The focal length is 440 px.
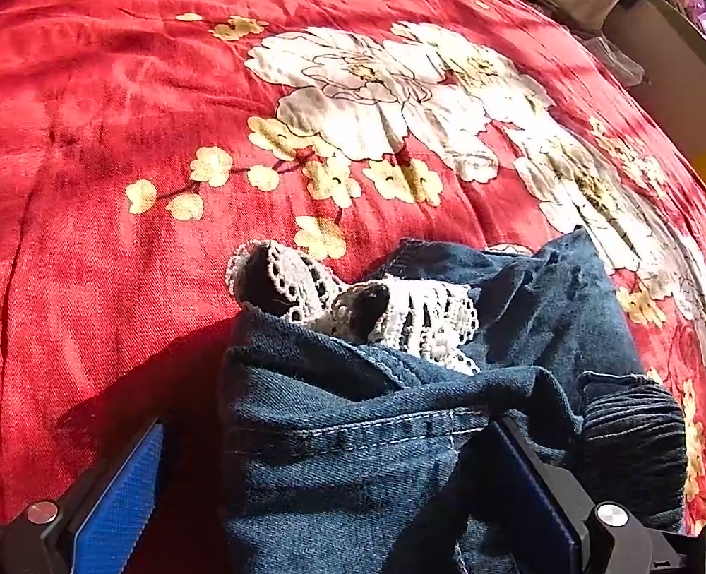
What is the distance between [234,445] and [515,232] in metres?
0.187

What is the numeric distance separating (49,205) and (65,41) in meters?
0.144

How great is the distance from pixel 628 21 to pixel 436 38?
1.688 m

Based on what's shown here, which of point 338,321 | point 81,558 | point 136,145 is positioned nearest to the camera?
point 81,558

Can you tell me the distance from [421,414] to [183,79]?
0.676 ft

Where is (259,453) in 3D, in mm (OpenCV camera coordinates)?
(-21, 37, 90)

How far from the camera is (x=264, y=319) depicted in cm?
10.3

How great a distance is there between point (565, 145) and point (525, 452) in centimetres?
29.9

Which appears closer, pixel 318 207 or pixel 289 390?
pixel 289 390

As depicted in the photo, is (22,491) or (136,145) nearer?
(22,491)

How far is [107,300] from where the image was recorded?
135 mm

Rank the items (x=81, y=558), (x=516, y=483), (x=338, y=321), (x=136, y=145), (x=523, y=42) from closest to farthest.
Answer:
(x=81, y=558)
(x=516, y=483)
(x=338, y=321)
(x=136, y=145)
(x=523, y=42)

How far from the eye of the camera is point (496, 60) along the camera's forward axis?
36.4cm

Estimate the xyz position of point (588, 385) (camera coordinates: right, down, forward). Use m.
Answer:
(0.084, 0.033, 0.136)

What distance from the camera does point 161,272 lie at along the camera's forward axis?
144 mm

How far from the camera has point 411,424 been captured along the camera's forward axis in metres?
0.097

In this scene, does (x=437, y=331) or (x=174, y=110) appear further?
(x=174, y=110)

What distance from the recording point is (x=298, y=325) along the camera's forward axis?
0.341ft

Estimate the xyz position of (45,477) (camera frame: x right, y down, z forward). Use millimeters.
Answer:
(-93, 57, 98)

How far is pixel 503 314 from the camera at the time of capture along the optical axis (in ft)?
0.517

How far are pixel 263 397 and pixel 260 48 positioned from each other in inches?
9.09

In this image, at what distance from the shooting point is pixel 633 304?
22.3cm

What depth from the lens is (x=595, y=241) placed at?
248 millimetres
